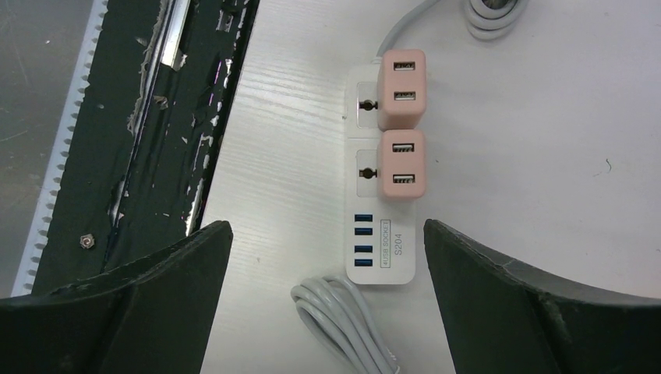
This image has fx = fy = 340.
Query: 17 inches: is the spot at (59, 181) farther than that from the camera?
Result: No.
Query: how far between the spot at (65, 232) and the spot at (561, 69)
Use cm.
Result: 42.1 centimetres.
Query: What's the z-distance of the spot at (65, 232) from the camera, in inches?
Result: 10.5 inches.
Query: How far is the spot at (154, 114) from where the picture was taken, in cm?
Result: 27.4 centimetres.
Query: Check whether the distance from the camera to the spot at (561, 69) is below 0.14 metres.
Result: No.
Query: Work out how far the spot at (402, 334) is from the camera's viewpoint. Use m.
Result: 0.261 metres.
